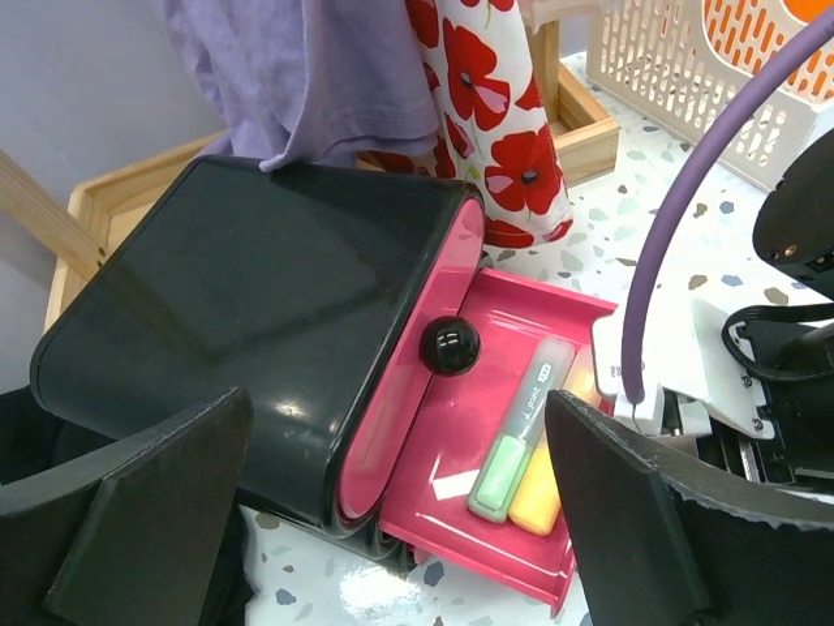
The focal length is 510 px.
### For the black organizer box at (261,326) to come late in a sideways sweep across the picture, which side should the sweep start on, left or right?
right

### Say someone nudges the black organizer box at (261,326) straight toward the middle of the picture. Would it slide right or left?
right

